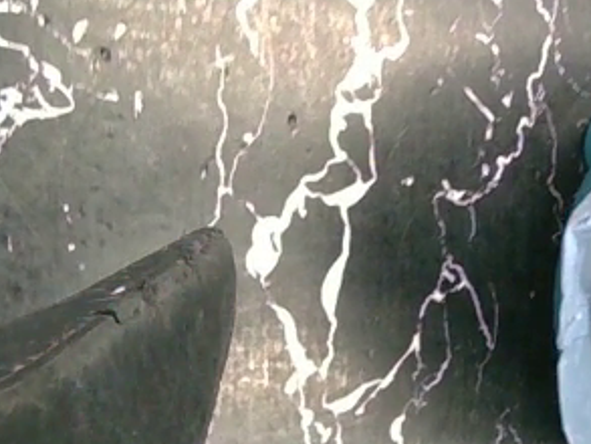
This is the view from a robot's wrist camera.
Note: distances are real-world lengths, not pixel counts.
Prompt: how far between the spot at (398, 170) and the spot at (259, 43)
Response: 6.8 centimetres

Prompt: What's the distance to the spot at (259, 43) from the camera position?
Response: 30.7 centimetres

Prompt: Tell me how far into the scene the spot at (59, 204) sits, measured from the camera.
Response: 29.6 centimetres

Prompt: What is the depth value of the spot at (398, 170)?
Response: 32.3 centimetres

Prompt: Depth to the spot at (428, 265), please.
Response: 33.0 centimetres

Prompt: How far away does the spot at (265, 51) sit from the point where this was shot?
Response: 30.7 centimetres

Prompt: How far apart are the spot at (265, 51) and the spot at (428, 265) in real space, point to point?
Response: 9.9 centimetres

